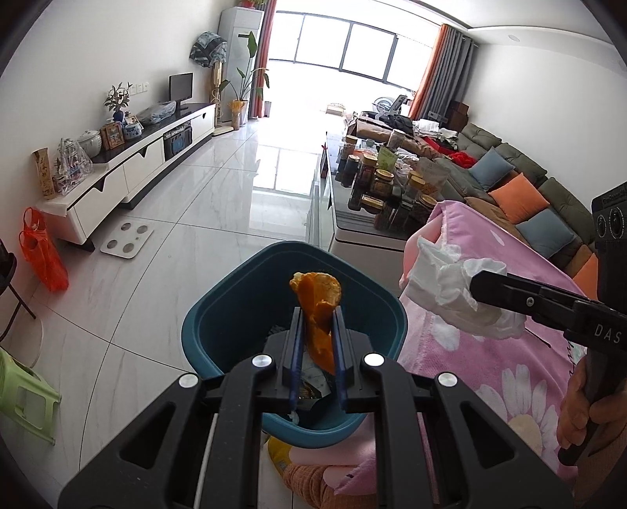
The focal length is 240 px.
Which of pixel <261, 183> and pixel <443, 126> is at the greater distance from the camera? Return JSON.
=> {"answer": "pixel <443, 126>"}
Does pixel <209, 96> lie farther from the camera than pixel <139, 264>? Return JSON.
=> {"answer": true}
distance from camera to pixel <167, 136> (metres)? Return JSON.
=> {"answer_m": 1.45}
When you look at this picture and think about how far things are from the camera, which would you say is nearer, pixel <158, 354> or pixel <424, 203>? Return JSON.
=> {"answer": "pixel <158, 354>"}
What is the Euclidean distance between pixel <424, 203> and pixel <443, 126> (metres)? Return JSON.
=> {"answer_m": 2.88}
